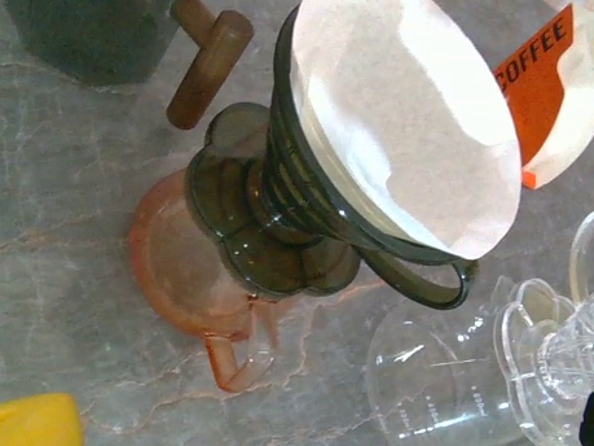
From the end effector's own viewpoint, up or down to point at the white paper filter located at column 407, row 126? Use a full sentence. The gripper, to aim squarely at the white paper filter located at column 407, row 126, must move in the image up.
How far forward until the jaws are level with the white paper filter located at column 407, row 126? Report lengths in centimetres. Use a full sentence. The gripper's remaining advance to be level with the white paper filter located at column 407, row 126 is 9.9 cm.
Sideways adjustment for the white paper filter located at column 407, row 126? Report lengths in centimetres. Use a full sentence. To be in line with the white paper filter located at column 407, row 126, the fingertips should slide 2.6 cm to the right.
